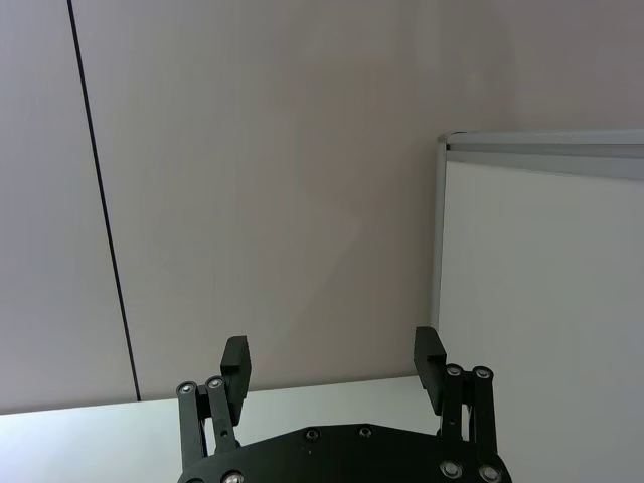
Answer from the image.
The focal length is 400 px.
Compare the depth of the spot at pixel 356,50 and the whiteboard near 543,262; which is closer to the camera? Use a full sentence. Looking at the spot at pixel 356,50 and the whiteboard near 543,262, the camera sits closer to the whiteboard near 543,262.
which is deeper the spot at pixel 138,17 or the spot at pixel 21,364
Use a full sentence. Ranking the spot at pixel 138,17 and the spot at pixel 21,364 by depth, the farther comes out as the spot at pixel 21,364.
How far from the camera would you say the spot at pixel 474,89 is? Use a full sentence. Seen from the camera, the spot at pixel 474,89 lies at a depth of 49.1 cm.
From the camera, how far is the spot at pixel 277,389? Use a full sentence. In camera coordinates, the spot at pixel 277,389 has a depth of 57.7 cm.
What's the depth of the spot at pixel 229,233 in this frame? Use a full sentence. The range from the camera to the spot at pixel 229,233 is 52.0 cm.
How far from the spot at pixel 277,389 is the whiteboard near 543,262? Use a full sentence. Going straight from the whiteboard near 543,262 to the spot at pixel 277,389 covers 40.8 cm.
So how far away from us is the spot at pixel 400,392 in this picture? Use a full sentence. By my estimate, the spot at pixel 400,392 is 56.1 cm from the camera.
